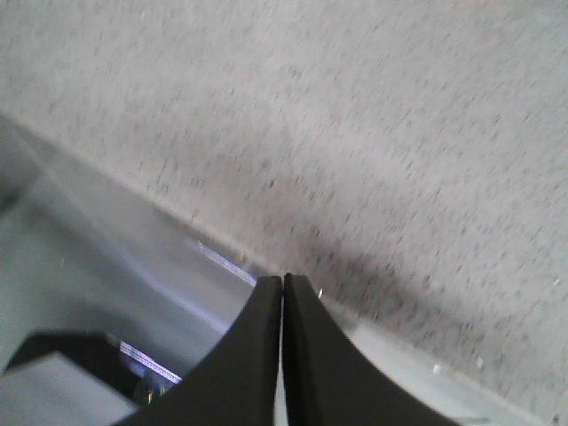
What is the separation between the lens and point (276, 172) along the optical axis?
0.255m

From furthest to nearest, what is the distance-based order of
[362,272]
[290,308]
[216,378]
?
1. [362,272]
2. [290,308]
3. [216,378]

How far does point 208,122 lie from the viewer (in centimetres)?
27.1

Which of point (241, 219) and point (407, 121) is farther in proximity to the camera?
point (407, 121)

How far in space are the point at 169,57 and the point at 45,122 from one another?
8.8 centimetres

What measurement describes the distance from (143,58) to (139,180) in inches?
3.66

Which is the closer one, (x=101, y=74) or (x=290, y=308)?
(x=290, y=308)

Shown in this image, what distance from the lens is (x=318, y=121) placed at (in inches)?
10.72

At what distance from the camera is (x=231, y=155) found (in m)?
0.261

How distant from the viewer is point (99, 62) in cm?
29.1

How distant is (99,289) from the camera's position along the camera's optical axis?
103.6 cm

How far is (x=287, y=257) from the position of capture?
23.2cm

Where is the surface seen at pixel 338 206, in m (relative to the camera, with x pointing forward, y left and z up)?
(0.246, -0.032, -0.002)

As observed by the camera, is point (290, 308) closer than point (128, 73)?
Yes

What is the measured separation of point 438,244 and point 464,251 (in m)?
0.014

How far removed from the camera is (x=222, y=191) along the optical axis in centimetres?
25.0

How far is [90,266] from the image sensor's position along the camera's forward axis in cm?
105.7

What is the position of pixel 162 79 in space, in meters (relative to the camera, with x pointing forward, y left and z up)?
(0.286, 0.077, 0.080)

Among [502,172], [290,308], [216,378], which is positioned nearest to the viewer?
[216,378]

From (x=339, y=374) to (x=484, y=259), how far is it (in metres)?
0.190

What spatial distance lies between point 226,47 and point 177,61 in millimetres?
35

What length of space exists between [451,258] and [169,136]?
0.176 m

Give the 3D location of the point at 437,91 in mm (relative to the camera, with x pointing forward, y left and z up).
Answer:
(283, -100, 71)
